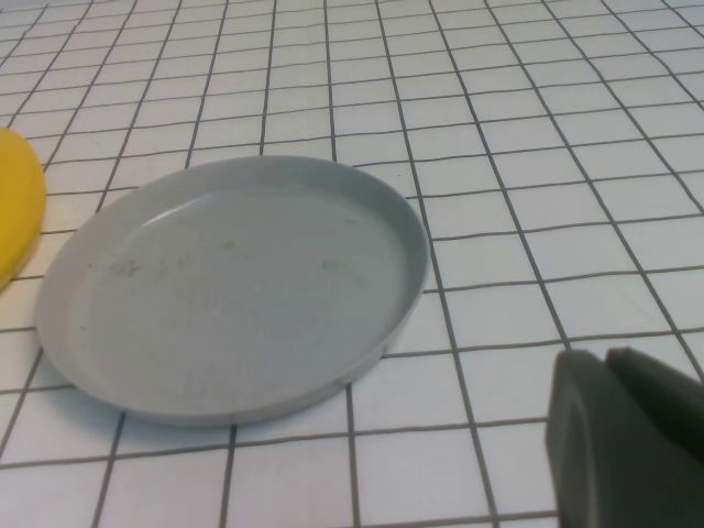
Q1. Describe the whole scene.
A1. A round grey plate with a few faint marks sits empty on a white surface with a dark grid of lines. Part of a smooth yellow object shows at the left edge. A dark gripper pokes in at the bottom right corner.

Q2. Between the spot at pixel column 179, row 422 and the grey plate at pixel column 232, row 286, which is at greater depth?
A2. grey plate at pixel column 232, row 286

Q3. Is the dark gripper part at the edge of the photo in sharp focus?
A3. No, it looks blurry

Q4. Please tell me the depth of the spot at pixel column 593, row 409 as seen from the camera. [millimetres] A rough figure will do.
A4. 94

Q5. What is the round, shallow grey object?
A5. A plate or shallow dish

